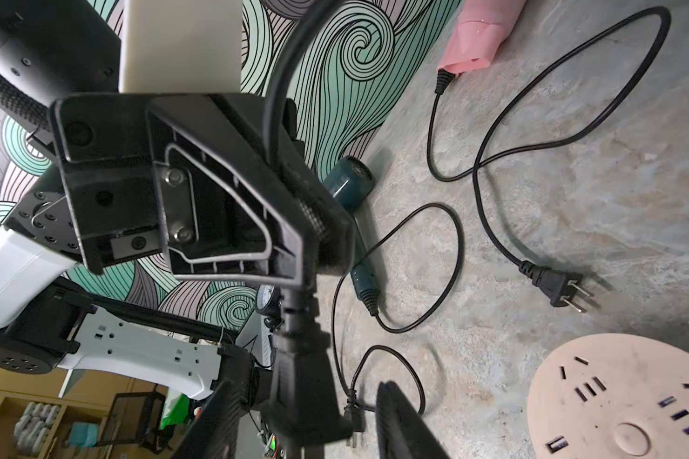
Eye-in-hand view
Q1. To get my fingers lined up with the black plug at [559, 283], which way and how far do I move sideways in mm?
A1. right 193 millimeters

Q2. Report the distance the black plug at [559, 283] lies ahead of the fingertips along the gripper's heading. Report lengths in mm.
A2. 131 millimeters

